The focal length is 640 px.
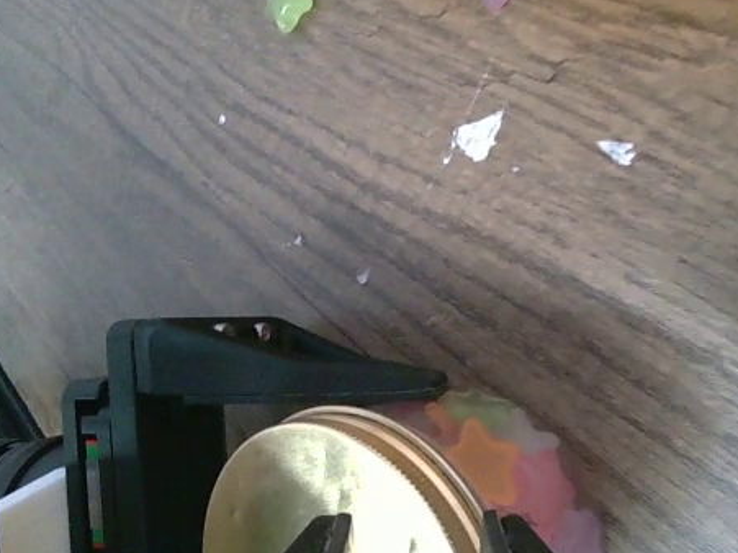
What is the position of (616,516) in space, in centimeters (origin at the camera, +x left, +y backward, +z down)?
(-6.3, -15.6, 6.1)

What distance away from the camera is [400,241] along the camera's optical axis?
0.674ft

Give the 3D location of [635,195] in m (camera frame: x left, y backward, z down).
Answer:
(-0.067, -0.157, -0.020)

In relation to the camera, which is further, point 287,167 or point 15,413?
point 15,413

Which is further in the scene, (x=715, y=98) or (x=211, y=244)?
(x=211, y=244)

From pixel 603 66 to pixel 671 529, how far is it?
0.385 ft

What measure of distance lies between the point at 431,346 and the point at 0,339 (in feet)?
1.09

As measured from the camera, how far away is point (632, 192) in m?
0.16

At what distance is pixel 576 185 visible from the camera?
0.548ft

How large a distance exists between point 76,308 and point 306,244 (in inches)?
6.96

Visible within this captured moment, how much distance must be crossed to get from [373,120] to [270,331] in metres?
0.08

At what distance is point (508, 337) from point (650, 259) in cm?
4.4

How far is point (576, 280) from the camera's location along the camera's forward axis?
0.17m

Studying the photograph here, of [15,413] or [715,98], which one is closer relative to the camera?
[715,98]

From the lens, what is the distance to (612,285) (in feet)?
0.52

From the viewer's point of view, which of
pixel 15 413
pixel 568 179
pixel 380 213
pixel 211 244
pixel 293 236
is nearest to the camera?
pixel 568 179

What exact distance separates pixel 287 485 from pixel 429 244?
8.8cm

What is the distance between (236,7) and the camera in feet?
0.86

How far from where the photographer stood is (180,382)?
170 mm

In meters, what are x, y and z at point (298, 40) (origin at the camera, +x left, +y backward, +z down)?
(0.025, -0.239, -0.085)

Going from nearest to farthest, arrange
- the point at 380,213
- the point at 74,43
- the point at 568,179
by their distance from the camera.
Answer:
the point at 568,179 < the point at 380,213 < the point at 74,43

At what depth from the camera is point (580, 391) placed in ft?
0.54

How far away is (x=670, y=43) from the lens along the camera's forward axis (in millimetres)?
153
